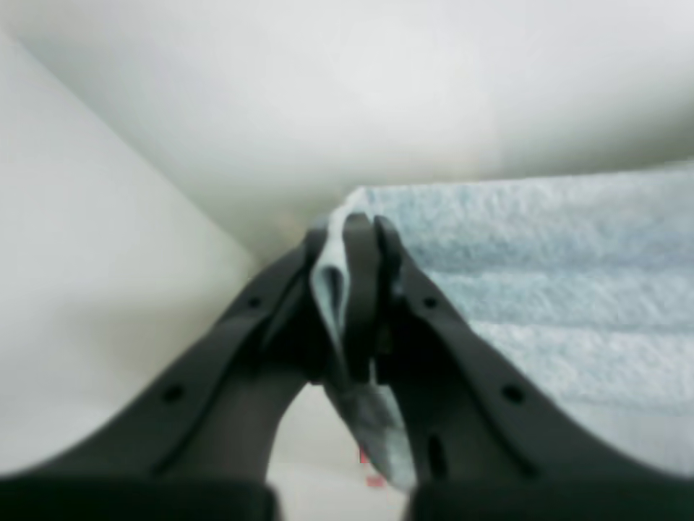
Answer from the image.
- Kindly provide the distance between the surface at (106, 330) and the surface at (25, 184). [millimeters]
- The surface at (106, 330) and the surface at (25, 184) sit about 216 millimeters from each other.
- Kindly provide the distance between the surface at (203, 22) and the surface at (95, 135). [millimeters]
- The surface at (203, 22) and the surface at (95, 135) sit about 251 millimeters from each other.
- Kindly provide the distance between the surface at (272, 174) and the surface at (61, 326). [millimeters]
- The surface at (272, 174) and the surface at (61, 326) sit about 379 millimeters from each other.
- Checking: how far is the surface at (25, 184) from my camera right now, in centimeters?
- From the lens, the surface at (25, 184) is about 49.6 centimeters away.
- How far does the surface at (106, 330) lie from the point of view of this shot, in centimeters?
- The distance between the lens and the surface at (106, 330) is 55.7 centimeters.
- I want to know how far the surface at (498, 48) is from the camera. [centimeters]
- Relative to the camera, the surface at (498, 48) sits at a depth of 49.7 centimeters.
